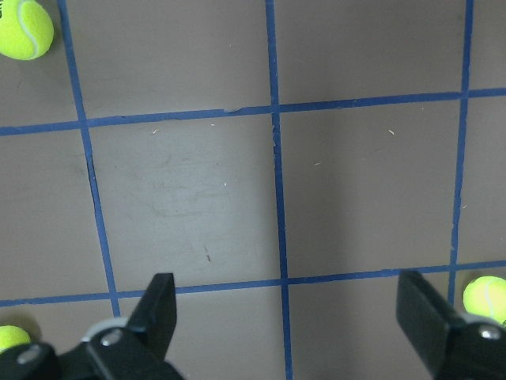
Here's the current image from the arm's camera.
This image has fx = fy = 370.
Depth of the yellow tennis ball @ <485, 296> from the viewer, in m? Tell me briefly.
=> Approximately 0.485 metres.
